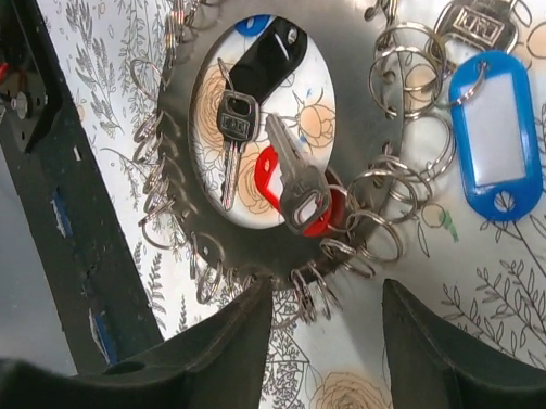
The estimated width of the blue tag at <495, 131> is 2.2 centimetres.
Along the camera's viewing axis, the red-tagged key is 18.0 centimetres out.
The red-tagged key at <268, 175> and the blue tag at <495, 131> are 9.3 centimetres apart.
The real-world length of the blue tag at <495, 131> comes to approximately 4.9 centimetres.
